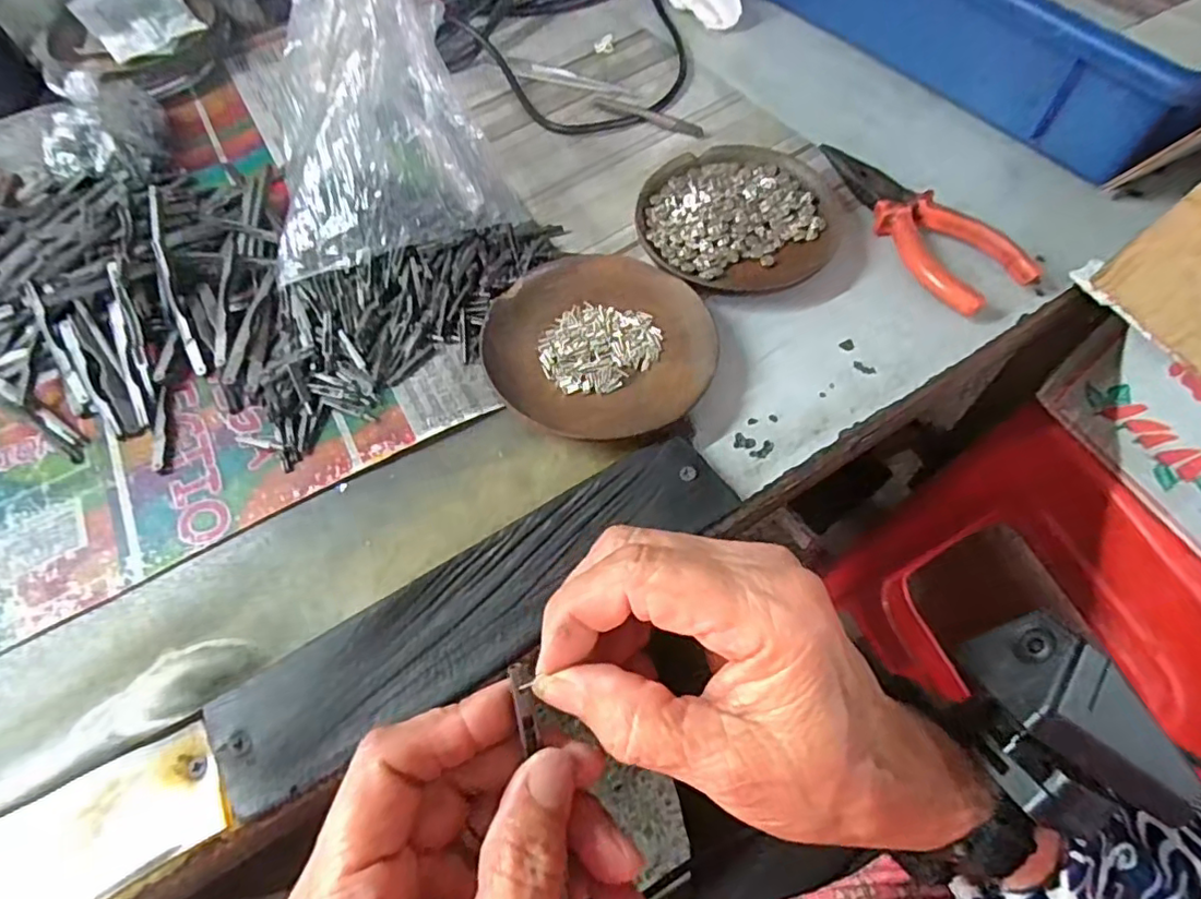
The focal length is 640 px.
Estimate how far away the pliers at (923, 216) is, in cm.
36.6
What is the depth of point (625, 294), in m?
0.32
